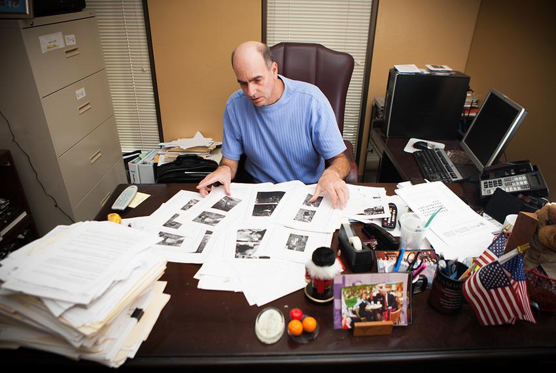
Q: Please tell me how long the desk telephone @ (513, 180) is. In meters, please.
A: 0.222 m.
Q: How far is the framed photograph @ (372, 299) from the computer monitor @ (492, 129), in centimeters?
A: 109.5 cm.
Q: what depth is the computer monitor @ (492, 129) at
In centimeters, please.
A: 176.0 cm.
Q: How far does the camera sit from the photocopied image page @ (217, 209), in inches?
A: 56.7 in.
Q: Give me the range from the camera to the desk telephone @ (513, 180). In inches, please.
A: 58.2 in.
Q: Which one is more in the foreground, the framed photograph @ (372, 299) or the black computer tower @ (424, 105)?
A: The framed photograph.
